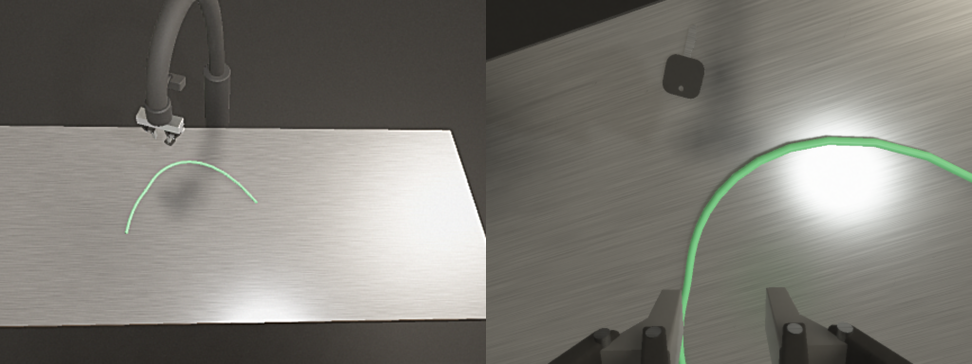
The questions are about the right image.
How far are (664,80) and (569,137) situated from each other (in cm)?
8.7

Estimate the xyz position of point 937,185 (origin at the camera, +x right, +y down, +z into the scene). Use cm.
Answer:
(17.2, 0.3, 26.8)

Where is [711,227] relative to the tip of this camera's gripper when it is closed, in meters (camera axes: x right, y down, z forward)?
(-0.013, -0.010, 0.150)

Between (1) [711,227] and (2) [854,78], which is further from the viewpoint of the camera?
(1) [711,227]

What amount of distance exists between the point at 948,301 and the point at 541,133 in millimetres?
382

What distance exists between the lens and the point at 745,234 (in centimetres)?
27.7

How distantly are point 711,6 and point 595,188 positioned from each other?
16.3 centimetres

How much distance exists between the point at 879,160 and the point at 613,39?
22.0cm

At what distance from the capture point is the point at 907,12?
0.748 ft

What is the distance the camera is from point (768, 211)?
0.891ft

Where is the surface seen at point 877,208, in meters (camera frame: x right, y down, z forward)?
(0.125, 0.022, 0.273)

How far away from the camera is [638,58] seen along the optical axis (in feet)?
0.76

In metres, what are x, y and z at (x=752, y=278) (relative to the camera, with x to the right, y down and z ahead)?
(0.022, 0.086, 0.291)

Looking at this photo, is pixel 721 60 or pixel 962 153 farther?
pixel 962 153

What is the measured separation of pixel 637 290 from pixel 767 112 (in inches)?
7.57

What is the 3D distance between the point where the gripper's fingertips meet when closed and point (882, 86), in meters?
0.20

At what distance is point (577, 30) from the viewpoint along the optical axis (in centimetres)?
22.6

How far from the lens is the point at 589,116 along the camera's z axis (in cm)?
24.4

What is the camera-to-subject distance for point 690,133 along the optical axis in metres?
0.25

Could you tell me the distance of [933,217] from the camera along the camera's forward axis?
27.7 centimetres

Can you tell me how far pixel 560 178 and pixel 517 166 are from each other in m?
0.03

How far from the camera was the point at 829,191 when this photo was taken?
10.53 inches
